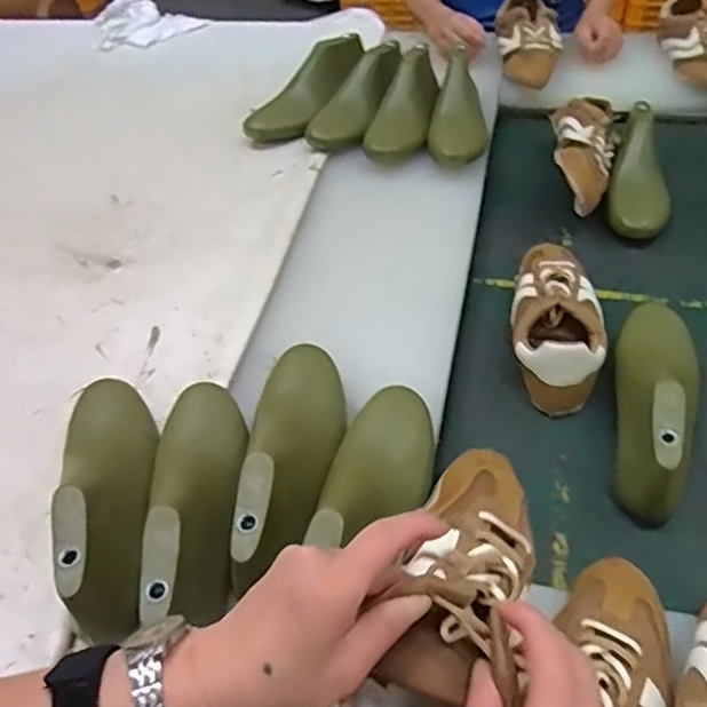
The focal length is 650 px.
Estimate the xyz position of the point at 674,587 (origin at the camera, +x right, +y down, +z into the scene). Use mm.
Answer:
(283, 206, 578)

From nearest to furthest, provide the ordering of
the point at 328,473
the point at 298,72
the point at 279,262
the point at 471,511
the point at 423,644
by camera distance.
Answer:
1. the point at 423,644
2. the point at 471,511
3. the point at 328,473
4. the point at 279,262
5. the point at 298,72

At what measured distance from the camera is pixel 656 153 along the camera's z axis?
3.134ft

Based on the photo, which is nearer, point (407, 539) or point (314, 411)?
point (407, 539)

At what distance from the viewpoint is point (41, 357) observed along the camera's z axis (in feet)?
2.545

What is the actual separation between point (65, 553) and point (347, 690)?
0.290m

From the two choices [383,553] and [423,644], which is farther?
[423,644]

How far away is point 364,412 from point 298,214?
0.379 meters

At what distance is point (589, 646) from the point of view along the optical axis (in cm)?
46.1

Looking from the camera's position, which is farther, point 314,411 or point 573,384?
point 573,384

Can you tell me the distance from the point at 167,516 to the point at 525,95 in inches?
37.46

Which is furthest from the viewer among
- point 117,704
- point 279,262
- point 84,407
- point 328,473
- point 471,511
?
point 279,262

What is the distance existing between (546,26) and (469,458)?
3.179 feet

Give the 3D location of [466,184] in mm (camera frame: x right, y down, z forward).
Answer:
(164, -245, 950)

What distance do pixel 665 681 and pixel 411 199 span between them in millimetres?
667

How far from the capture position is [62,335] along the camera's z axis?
79.5cm

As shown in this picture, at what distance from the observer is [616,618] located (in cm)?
47.6

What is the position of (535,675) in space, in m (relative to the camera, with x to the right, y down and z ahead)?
(0.082, 0.145, 0.295)

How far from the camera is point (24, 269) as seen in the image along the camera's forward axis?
0.867 meters

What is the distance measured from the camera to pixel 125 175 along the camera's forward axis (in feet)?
3.229

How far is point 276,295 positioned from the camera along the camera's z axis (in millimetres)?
792

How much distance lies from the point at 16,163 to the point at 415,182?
2.046 ft

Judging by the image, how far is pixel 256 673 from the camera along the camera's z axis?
0.292m
